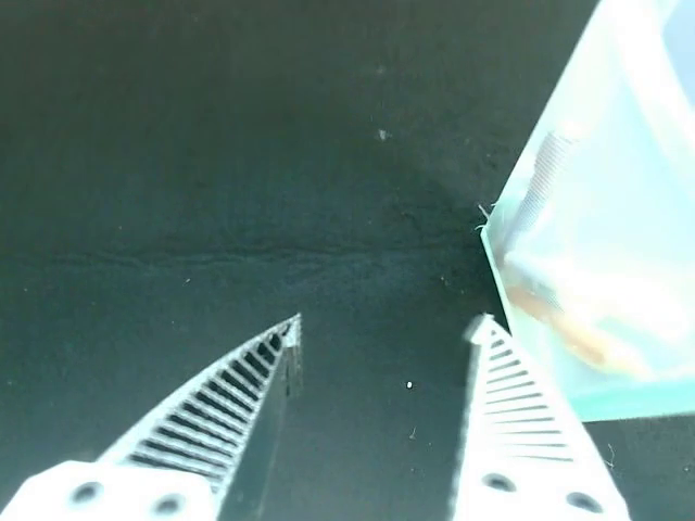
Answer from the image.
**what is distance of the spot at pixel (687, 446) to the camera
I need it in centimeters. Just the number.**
27.8

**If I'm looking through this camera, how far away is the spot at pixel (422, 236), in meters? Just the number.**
0.338

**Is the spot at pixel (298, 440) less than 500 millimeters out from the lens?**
Yes

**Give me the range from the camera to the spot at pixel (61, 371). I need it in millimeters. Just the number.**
328

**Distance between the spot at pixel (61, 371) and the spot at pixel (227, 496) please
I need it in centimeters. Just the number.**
30.1

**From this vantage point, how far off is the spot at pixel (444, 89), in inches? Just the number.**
14.8

